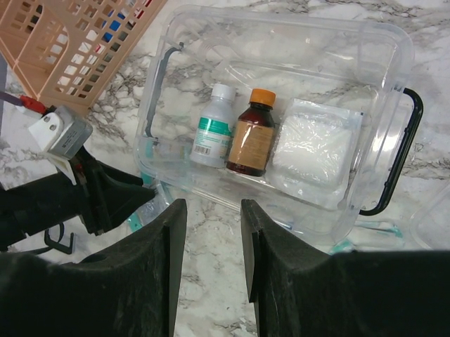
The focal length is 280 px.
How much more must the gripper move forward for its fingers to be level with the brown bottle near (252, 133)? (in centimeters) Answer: 14.7 centimeters.
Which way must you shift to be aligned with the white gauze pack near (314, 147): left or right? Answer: Right.
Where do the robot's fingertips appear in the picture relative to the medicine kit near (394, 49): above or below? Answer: Below.
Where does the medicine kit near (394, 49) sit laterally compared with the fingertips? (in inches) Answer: Right 4.9 inches.
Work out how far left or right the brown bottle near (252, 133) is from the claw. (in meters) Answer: Right 0.039 meters.
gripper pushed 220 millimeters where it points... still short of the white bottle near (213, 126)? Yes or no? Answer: No.
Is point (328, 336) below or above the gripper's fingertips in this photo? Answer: Below.
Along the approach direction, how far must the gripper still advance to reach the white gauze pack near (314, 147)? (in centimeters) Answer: 13.2 centimeters.
